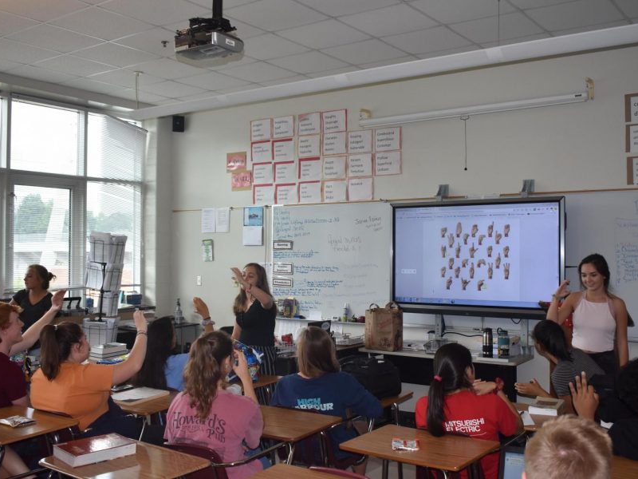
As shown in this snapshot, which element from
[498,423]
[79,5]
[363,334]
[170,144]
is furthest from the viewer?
[170,144]

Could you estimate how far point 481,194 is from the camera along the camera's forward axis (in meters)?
5.49

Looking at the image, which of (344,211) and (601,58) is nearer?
(601,58)

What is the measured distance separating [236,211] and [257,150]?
717 mm

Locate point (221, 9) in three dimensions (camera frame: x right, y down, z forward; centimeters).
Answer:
(-58, -136, 387)

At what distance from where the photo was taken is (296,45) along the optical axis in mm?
5343

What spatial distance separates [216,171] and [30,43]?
8.04 feet

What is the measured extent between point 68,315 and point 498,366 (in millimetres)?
4094

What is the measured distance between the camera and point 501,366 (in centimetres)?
517

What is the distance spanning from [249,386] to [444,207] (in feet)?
9.33

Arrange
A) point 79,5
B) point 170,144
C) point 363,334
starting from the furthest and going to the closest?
point 170,144
point 363,334
point 79,5

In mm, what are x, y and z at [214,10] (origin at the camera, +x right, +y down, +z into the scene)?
(-629, -1370, 3896)

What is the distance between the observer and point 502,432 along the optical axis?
2875 mm

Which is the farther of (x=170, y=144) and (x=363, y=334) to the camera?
(x=170, y=144)

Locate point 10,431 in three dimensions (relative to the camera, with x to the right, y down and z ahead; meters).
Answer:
(-1.39, 0.87, 2.95)

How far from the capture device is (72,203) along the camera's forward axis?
7.22 m

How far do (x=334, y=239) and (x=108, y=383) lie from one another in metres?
3.42

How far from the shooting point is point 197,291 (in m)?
7.56

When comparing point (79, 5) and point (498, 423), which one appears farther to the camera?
point (79, 5)

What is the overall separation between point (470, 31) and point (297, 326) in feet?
10.7

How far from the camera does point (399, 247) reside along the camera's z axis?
5728 millimetres

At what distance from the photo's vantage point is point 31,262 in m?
6.82

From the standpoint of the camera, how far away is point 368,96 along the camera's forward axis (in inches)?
244
